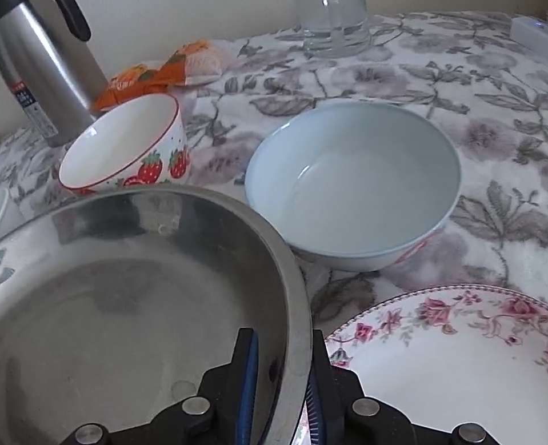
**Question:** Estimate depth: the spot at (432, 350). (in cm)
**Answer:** 15.2 cm

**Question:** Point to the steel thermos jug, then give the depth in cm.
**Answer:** (40, 56), 34.0 cm

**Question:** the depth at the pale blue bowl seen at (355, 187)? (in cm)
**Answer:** 20.7 cm

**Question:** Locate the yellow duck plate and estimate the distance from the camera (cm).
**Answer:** I'd need a view that shows the yellow duck plate, and this one doesn't.

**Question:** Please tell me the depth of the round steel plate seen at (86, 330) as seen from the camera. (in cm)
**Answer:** 18.0 cm

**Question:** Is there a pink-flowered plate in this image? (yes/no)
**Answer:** yes

